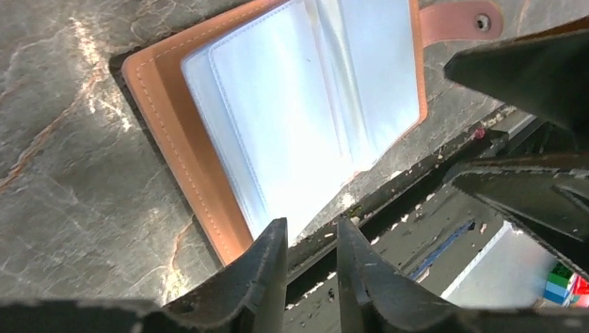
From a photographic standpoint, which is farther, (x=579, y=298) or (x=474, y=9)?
(x=579, y=298)

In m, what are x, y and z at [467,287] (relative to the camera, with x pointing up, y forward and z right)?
(-0.123, 0.401, 0.176)

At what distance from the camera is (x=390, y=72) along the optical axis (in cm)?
21.0

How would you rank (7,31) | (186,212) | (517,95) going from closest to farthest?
(7,31), (186,212), (517,95)

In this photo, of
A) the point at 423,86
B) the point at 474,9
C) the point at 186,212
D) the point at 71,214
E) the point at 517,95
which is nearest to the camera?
the point at 71,214

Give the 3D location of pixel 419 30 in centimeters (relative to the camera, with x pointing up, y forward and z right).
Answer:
(7.5, 22.3, 6.9)

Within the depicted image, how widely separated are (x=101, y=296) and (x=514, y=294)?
56.8 cm

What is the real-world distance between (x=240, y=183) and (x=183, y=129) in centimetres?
3.3

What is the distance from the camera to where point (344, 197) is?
227mm

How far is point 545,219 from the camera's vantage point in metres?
0.149

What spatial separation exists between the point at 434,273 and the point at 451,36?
0.195 metres

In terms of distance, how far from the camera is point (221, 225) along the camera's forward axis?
164 mm

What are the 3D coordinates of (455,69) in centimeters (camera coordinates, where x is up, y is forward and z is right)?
(4.5, 18.5, 7.5)

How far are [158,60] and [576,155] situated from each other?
14.0cm

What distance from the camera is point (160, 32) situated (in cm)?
13.7

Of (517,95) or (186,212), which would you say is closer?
(186,212)

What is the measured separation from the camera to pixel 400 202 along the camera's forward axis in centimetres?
28.5

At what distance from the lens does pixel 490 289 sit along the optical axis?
0.464 m

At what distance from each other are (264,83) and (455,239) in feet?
0.866

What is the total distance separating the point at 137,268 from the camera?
0.502 feet

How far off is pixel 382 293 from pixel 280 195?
0.105 metres

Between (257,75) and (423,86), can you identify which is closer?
(257,75)

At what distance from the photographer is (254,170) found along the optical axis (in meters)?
0.167
